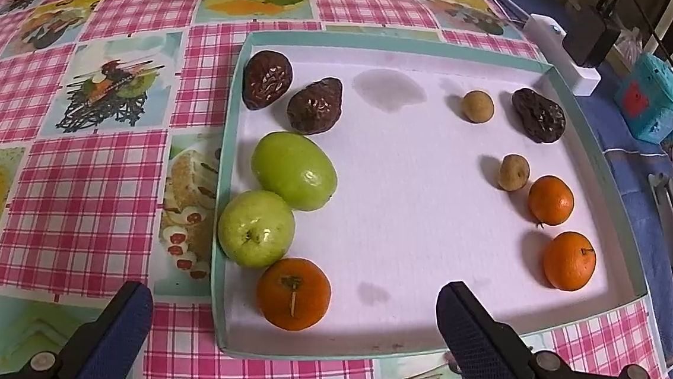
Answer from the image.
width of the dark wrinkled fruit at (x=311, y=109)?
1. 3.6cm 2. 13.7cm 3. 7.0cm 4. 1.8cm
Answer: 1.
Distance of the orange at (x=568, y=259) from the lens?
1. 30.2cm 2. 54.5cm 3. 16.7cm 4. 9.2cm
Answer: 3.
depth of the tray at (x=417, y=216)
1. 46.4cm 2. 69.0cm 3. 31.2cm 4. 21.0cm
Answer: 4.
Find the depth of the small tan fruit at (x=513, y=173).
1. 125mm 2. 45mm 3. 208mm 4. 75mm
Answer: 3.
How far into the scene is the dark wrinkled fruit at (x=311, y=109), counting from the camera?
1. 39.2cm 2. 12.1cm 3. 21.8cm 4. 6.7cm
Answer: 3.
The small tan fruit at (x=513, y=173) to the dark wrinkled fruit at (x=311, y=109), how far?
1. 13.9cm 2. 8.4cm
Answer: 1.
